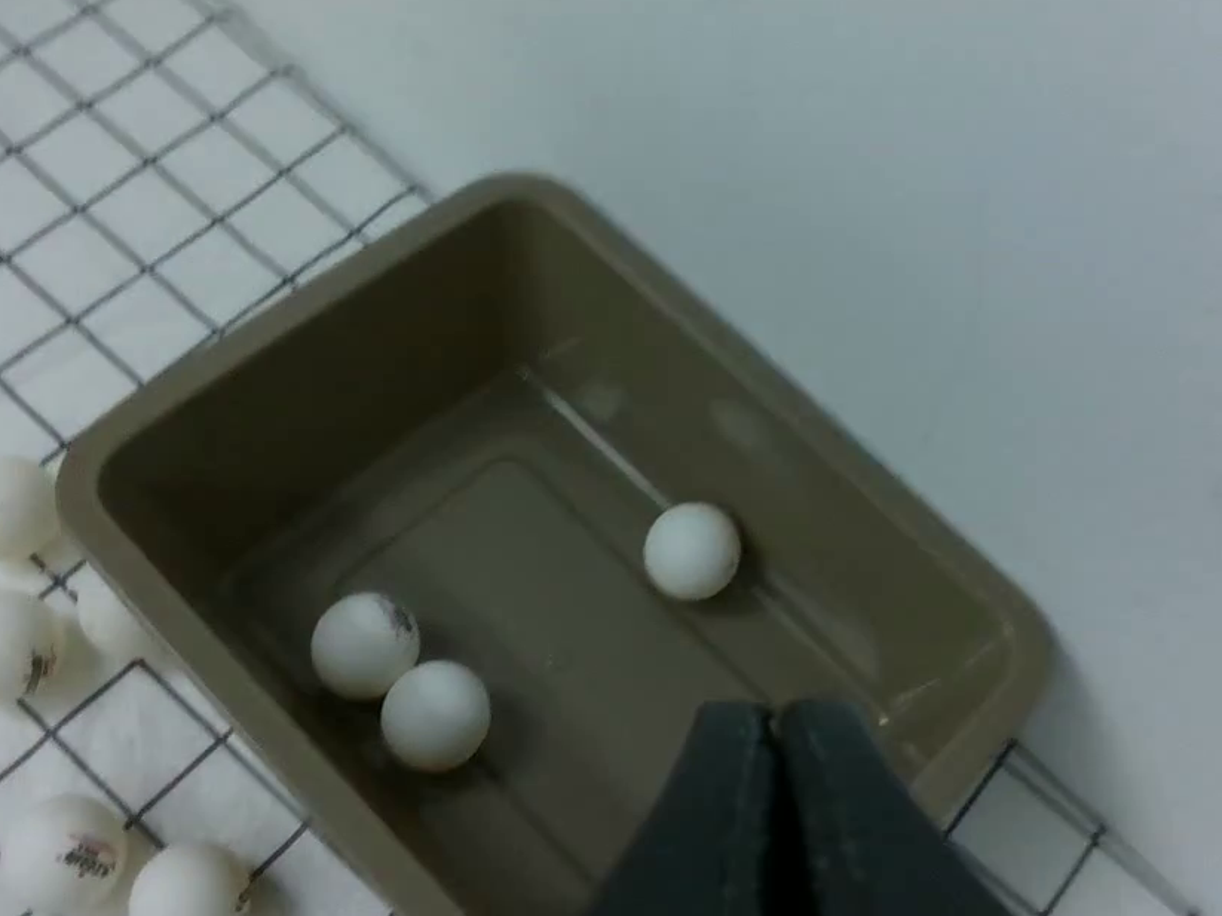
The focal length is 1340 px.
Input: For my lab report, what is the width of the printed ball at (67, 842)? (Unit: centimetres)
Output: 4.1cm
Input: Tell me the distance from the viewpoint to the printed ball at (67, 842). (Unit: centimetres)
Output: 46.9cm
